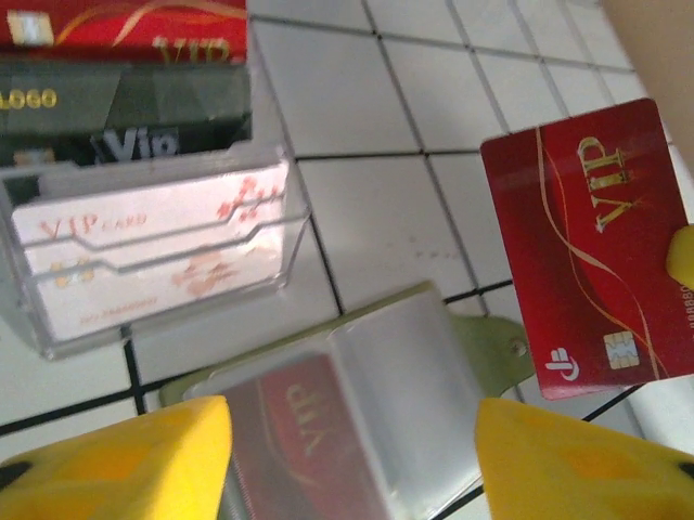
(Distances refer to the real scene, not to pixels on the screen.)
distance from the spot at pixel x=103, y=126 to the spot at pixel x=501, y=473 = 15.9 centimetres
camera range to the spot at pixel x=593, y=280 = 13.3 centimetres
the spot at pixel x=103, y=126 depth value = 14.9 centimetres
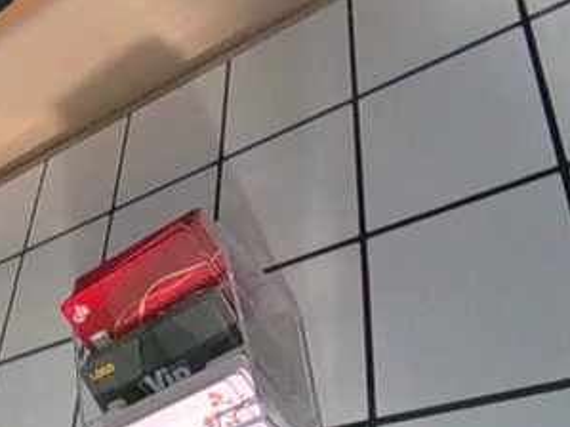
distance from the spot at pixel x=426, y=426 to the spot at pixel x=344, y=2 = 29.9 centimetres
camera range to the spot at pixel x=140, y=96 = 63.4 centimetres
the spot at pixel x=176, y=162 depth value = 52.7 centimetres
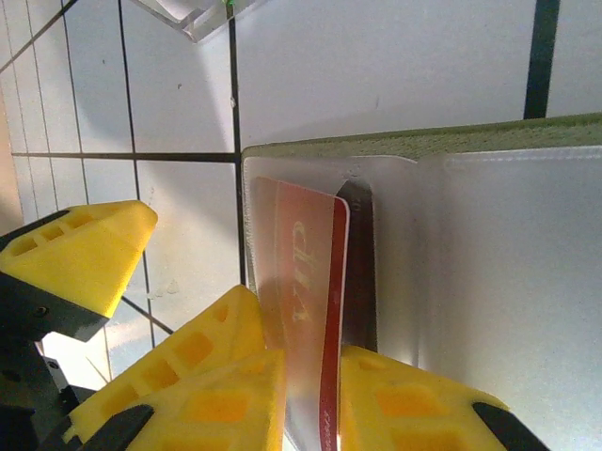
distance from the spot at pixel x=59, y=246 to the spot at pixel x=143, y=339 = 11.2 centimetres
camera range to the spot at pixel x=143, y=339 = 24.8 centimetres
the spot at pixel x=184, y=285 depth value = 19.2 centimetres
